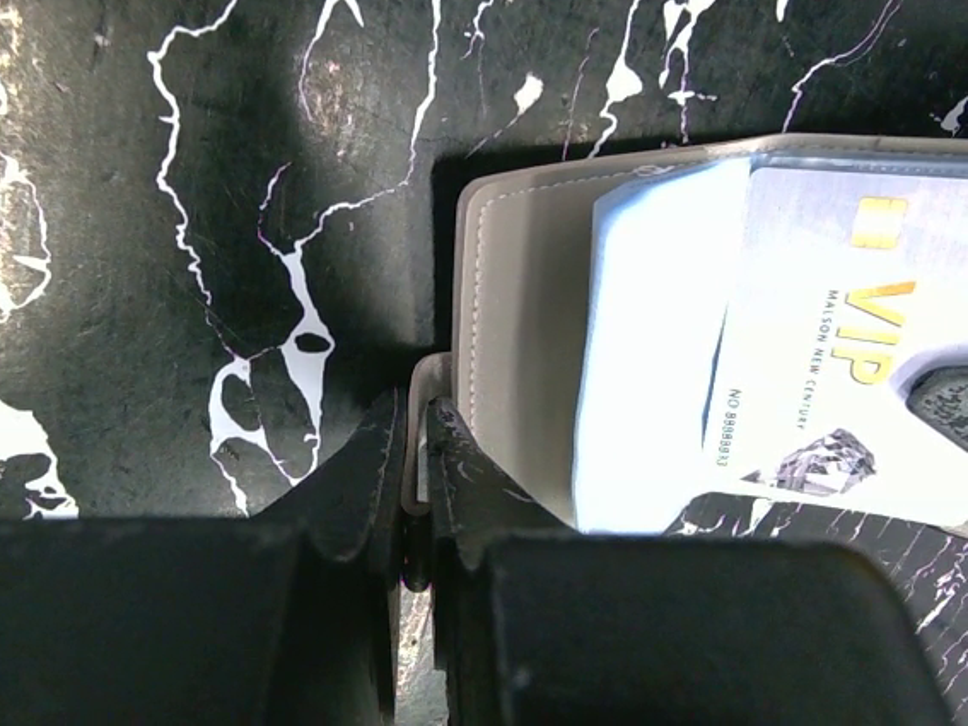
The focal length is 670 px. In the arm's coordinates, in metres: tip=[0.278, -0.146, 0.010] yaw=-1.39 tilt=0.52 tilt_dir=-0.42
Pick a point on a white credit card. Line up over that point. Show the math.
White credit card: at (849, 303)
Going straight down, the gripper lands at: (410, 400)
Error right in the image ~ 0.094 m
Error up in the image ~ 0.025 m
Image right, in the arm's axes = (cos(yaw), sin(yaw)) = (cos(-1.39), sin(-1.39)) = (0.180, -0.984)
Image up, in the arm's axes = (-sin(yaw), cos(yaw)) = (0.984, 0.180)
Move = error right * image right + error up * image up = 0.094 * (0.180, -0.984) + 0.025 * (0.984, 0.180) = (0.042, -0.088) m
Goal = tip + move = (0.278, -0.146) + (0.042, -0.088) = (0.320, -0.234) m
Distance to move = sqrt(0.042**2 + (-0.088)**2) = 0.098 m
Lined up already (within 0.02 m)? 0.098 >= 0.02, so no
